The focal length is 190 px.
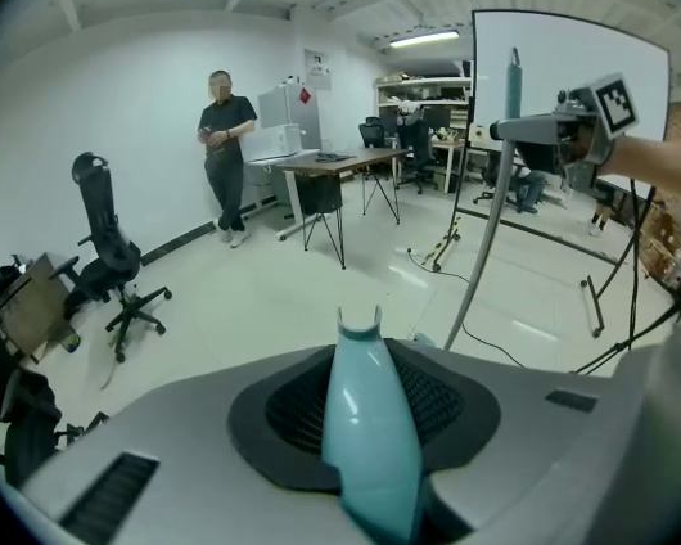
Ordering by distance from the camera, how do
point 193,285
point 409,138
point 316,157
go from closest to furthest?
point 316,157 → point 193,285 → point 409,138

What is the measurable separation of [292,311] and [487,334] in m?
1.100

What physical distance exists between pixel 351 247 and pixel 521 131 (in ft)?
4.887

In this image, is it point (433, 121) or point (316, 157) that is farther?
point (433, 121)

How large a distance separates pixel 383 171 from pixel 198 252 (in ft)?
11.024

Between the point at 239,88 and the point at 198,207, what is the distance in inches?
57.79

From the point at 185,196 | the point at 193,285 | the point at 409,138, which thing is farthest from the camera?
the point at 409,138

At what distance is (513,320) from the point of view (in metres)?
0.871

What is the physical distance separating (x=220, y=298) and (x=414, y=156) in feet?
8.999

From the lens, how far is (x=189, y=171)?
166.4 cm

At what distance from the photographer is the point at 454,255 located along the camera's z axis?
1.383 meters

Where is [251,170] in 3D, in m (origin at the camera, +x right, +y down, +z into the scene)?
(-1.118, -1.214, 2.078)

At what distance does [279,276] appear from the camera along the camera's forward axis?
1.405 m

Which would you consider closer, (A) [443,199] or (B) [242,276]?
(B) [242,276]

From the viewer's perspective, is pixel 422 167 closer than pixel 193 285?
No

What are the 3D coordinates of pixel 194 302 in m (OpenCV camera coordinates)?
(-1.057, 0.242, 1.258)

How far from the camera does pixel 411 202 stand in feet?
7.408

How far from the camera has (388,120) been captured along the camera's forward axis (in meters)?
2.788

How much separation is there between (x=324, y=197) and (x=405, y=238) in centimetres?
98.2

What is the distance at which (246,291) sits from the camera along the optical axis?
4.325ft

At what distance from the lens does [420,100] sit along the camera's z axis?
2531 millimetres

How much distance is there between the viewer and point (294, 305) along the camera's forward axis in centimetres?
119.1

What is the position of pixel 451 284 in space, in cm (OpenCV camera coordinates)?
(72.3, 9.5, 115.6)
